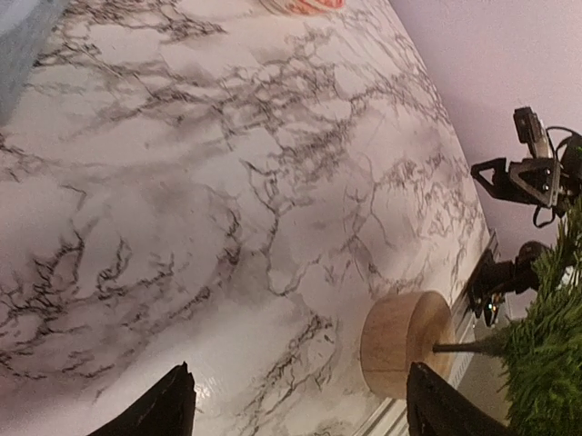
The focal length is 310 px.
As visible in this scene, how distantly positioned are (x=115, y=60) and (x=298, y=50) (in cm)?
19.9

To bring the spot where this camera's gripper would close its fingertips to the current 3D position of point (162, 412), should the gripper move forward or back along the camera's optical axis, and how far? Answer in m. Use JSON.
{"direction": "back", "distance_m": 0.024}

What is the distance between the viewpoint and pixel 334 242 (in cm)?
26.4

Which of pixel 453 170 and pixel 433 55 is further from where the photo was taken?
pixel 433 55

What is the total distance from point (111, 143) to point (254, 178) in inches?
4.13

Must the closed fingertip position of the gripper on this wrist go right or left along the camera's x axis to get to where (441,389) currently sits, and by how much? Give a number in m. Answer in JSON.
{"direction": "right", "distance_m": 0.039}

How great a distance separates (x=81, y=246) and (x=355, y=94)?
1.082 feet

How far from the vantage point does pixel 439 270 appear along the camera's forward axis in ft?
1.286

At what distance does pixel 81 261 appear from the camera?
0.136m

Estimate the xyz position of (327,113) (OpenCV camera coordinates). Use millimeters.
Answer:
(32, -115, 302)

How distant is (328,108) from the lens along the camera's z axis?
12.03 inches

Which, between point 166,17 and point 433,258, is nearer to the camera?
point 166,17

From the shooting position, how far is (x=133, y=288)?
152 mm

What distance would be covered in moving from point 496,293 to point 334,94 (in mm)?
468

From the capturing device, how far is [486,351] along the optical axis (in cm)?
20.9

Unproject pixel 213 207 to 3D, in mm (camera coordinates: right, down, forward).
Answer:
(-55, -11, 197)

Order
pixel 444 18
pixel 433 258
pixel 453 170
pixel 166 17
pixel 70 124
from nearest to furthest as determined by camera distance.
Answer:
pixel 70 124
pixel 166 17
pixel 433 258
pixel 453 170
pixel 444 18

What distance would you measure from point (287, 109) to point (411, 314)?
0.210 m

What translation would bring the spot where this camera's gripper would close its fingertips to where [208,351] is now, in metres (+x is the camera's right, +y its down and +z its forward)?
(-0.055, 0.025, 0.079)

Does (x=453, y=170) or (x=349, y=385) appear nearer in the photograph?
(x=349, y=385)

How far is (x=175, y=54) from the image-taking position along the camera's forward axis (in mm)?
200

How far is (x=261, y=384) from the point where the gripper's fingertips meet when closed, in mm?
113

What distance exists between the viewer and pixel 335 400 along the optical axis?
225 millimetres

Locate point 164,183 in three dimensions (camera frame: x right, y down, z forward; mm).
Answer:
(-82, -25, 177)

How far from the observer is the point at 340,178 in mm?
289

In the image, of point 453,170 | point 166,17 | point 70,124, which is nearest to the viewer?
point 70,124

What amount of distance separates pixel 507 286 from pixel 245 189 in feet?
1.677
